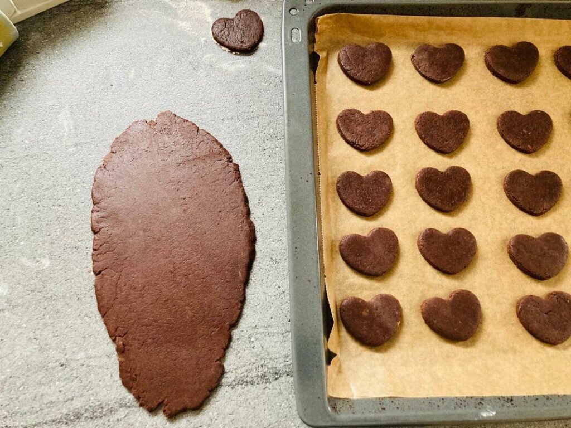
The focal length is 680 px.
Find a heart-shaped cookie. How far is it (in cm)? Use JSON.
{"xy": [371, 318], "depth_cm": 56.2}
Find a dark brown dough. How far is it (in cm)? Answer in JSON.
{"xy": [169, 257], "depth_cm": 63.5}
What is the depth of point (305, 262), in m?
0.56
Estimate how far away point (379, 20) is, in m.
0.64
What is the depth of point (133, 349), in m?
0.60
